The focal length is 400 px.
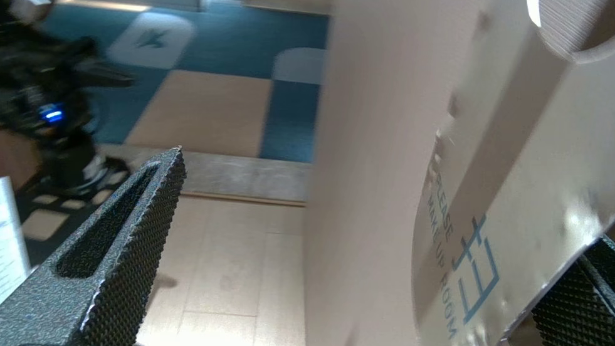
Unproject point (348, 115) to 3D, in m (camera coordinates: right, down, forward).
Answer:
(0.063, -0.090, 0.644)

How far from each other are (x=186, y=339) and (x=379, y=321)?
76.5 cm

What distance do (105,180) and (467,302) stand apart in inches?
25.71

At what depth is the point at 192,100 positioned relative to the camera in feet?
6.351

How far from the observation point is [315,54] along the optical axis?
246.1 cm

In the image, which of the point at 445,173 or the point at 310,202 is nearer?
the point at 445,173

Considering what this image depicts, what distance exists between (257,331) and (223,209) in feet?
1.555

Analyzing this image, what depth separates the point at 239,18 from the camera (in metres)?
2.868

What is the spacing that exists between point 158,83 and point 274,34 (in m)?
0.930

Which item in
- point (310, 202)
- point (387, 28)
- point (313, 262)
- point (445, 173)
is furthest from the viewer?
point (310, 202)

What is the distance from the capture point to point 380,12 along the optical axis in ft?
1.543

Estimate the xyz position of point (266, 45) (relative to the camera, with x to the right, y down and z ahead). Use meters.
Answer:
(-0.258, -0.784, 2.526)

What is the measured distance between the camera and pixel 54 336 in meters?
0.059

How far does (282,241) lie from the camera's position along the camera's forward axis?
1277 millimetres

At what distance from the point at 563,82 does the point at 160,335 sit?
1.112 meters

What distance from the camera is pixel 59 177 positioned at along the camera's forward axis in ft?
1.996

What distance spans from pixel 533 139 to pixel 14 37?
60.3 centimetres

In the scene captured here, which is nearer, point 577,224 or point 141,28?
point 577,224

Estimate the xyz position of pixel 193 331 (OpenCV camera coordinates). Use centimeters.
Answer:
(-29.5, 40.9, 102.6)

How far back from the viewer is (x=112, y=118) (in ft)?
5.865

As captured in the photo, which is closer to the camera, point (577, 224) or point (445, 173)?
point (577, 224)

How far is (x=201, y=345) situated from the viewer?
3.269 feet

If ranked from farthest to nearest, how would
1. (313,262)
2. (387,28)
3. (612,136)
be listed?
(313,262) > (387,28) > (612,136)
